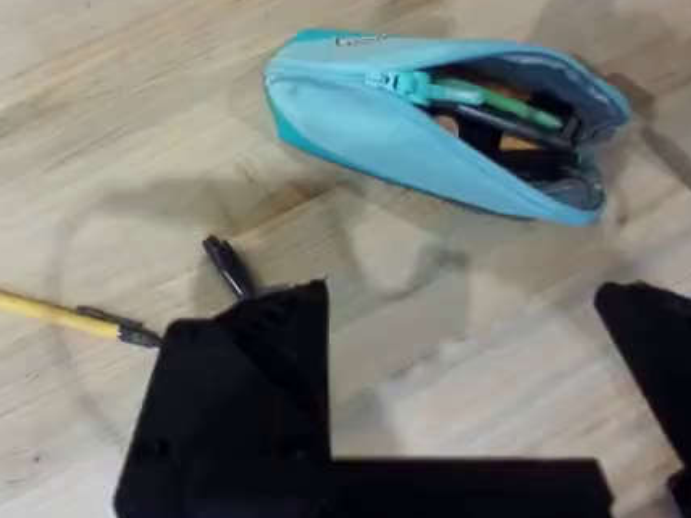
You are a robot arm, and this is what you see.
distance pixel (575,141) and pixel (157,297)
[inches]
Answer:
Approximately 11.9in.
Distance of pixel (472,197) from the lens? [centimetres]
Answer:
Maybe 36.7cm.
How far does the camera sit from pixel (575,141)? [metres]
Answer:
About 0.401m from the camera.
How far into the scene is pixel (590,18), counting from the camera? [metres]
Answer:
Its depth is about 0.448m.
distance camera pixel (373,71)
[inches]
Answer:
12.6in.
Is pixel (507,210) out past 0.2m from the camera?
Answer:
Yes.
